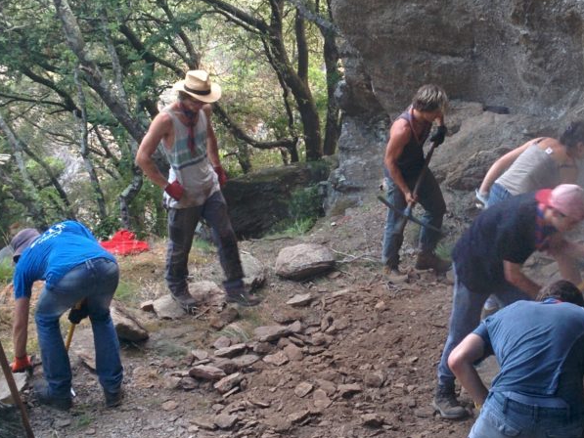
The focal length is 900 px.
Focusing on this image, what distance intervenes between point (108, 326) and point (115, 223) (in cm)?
796

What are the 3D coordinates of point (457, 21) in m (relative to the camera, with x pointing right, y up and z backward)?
(1.70, 2.04, -9.13)

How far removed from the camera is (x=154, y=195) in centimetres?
1531

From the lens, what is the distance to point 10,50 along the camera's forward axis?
14388 mm

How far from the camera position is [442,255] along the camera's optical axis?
8.15m

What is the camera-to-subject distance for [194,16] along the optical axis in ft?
49.8

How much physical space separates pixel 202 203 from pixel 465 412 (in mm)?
2696

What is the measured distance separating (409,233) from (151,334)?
2.94m

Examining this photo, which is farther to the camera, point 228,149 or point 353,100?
point 228,149

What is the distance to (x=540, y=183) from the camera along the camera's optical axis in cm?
588

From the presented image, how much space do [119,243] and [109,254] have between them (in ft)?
11.8

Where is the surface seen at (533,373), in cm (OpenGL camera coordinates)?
(99, -63, -365)

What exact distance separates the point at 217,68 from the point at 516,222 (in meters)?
16.4

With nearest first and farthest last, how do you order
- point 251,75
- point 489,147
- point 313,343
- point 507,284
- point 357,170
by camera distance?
1. point 507,284
2. point 313,343
3. point 489,147
4. point 357,170
5. point 251,75

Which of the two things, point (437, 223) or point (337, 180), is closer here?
point (437, 223)

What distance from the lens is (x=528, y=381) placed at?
3.66 metres

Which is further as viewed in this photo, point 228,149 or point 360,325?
point 228,149

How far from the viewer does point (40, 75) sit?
54.1ft

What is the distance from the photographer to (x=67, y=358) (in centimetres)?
596

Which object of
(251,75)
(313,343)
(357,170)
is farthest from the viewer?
(251,75)

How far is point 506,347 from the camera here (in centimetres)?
375

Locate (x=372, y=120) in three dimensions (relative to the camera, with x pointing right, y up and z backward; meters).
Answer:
(1.06, 1.29, -11.78)

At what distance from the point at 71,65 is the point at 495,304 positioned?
9883 millimetres
